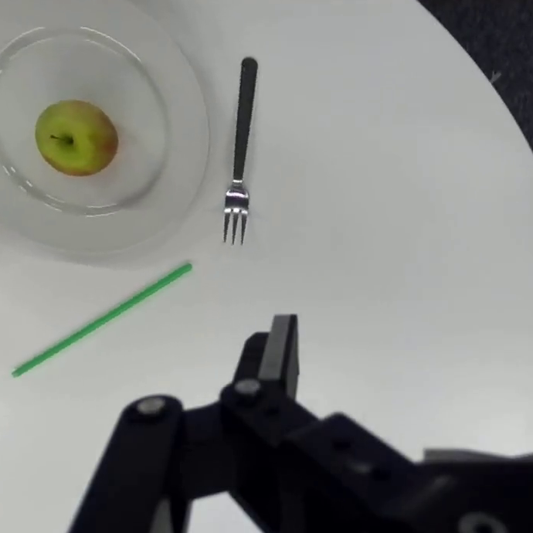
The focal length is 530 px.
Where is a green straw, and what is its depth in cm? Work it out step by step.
Position in the image: (183, 270)
Opposite edges: (12, 375), (191, 265)
Size in pixels = √((191 - 12)² + (375 - 265)²) = 210 px
Physical size ≈ 25.4 cm
Distance = focal length · physical size / size in pixels = 530 · 25.4 / 210 = 64.1 cm
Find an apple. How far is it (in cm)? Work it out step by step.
Position in the image: (76, 137)
Opposite edges: (49, 163), (102, 111)
Size in pixels = √((102 - 49)² + (163 - 111)²) = 74 px
Physical size ≈ 6.6 cm
Distance = focal length · physical size / size in pixels = 530 · 6.6 / 74 = 47.3 cm
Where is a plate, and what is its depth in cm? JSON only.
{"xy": [39, 48], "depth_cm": 49.4}
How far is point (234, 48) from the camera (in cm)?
51.5
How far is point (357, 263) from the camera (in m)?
0.604
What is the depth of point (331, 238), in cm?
59.1
